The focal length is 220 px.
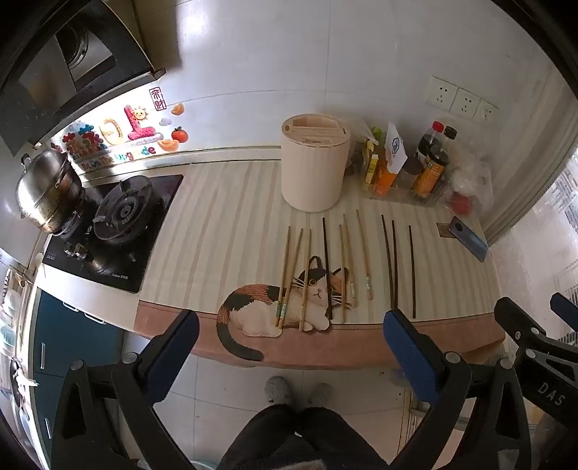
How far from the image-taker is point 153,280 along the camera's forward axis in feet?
1.689

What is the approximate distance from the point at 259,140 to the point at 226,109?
15.8cm

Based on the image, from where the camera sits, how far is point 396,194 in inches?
24.29

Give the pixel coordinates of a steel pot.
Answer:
[47,191]

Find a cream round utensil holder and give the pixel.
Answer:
(313, 162)

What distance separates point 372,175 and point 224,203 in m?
0.445

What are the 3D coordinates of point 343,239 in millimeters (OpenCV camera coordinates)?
(140, -8, 569)

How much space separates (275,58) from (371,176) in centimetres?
43.1

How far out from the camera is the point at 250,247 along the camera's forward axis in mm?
564

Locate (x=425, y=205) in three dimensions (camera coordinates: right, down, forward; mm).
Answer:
(448, -121, 625)

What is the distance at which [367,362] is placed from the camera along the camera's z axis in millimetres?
416

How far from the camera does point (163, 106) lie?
0.543m

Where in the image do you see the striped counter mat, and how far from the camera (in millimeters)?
(224, 224), 601 millimeters

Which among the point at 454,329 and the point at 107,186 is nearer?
the point at 454,329

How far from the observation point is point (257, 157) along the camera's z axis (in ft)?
2.387

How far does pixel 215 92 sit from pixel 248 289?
22.55 inches

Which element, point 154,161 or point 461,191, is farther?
point 154,161

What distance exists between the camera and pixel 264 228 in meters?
0.593

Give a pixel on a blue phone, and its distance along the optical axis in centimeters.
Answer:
[469,240], 55.1 centimeters

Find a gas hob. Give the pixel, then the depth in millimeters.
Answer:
(119, 224), 575 millimeters

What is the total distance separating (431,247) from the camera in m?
0.551

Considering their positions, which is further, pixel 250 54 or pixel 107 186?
pixel 107 186
